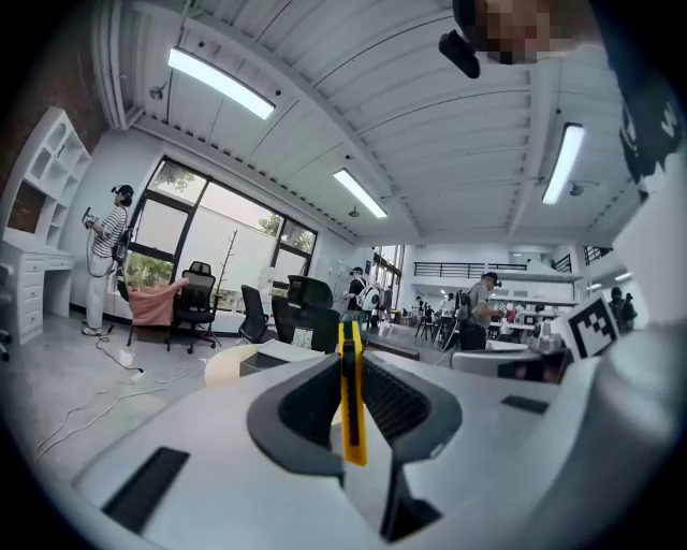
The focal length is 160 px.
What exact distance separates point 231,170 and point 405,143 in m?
2.713

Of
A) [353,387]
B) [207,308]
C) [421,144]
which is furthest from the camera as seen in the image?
[207,308]

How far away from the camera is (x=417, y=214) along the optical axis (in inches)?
116.65

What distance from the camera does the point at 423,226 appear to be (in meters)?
3.333

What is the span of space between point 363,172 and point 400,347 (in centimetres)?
346.0

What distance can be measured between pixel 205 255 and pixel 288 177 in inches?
78.24

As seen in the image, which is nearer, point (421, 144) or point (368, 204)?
point (421, 144)

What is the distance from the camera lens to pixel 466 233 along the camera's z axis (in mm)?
2930

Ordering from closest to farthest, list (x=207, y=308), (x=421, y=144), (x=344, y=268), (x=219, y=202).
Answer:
1. (x=421, y=144)
2. (x=207, y=308)
3. (x=219, y=202)
4. (x=344, y=268)

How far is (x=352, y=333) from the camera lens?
112mm

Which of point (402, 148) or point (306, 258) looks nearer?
point (402, 148)

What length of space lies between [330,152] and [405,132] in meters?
1.016

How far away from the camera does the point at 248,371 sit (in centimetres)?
42.5

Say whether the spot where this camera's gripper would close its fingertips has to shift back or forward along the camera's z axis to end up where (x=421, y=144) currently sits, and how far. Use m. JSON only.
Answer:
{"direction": "forward", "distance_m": 1.397}

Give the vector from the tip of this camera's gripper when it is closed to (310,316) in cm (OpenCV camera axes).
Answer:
(-20.2, 17.9, 75.8)

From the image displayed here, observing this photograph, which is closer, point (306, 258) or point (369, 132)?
point (369, 132)

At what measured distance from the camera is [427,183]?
209.7 centimetres

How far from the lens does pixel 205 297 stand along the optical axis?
199.0 centimetres

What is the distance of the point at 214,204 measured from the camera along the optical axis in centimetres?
227.8

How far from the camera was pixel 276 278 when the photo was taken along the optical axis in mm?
3282

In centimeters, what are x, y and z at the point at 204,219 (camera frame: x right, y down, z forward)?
(-243.1, -94.1, 219.0)

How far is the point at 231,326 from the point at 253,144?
9.576ft

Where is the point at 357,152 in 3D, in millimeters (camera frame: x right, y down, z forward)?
(142, -1440, 1641)

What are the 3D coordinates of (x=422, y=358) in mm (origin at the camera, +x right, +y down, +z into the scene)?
(1597, 1758, 2988)

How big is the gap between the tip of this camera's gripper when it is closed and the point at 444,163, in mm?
2500

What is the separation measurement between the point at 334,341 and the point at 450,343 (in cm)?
180.2

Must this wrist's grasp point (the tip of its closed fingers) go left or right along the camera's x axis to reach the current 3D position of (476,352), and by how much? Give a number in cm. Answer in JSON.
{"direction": "right", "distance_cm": 14.1}
